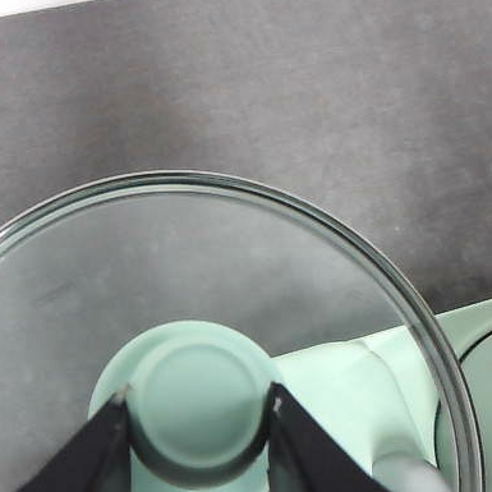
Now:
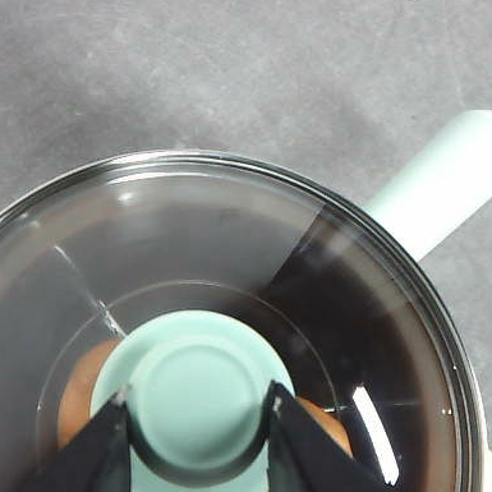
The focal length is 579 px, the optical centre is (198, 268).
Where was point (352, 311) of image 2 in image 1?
out of view
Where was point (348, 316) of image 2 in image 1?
out of view
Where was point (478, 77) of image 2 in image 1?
out of view
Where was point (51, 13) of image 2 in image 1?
[474, 97]
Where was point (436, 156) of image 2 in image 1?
out of view
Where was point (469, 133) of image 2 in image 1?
out of view
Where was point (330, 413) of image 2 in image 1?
out of view
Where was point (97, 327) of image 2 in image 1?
out of view
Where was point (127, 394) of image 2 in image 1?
moved
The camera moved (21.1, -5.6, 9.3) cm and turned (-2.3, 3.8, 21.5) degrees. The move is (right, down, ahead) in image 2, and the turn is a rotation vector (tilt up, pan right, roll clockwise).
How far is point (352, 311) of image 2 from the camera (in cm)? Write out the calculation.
Match in image 1: out of view, so can't triangulate
Depth ≈ 17.5 cm
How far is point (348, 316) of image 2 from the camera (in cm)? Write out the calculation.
Match in image 1: out of view, so can't triangulate
Depth ≈ 17.6 cm
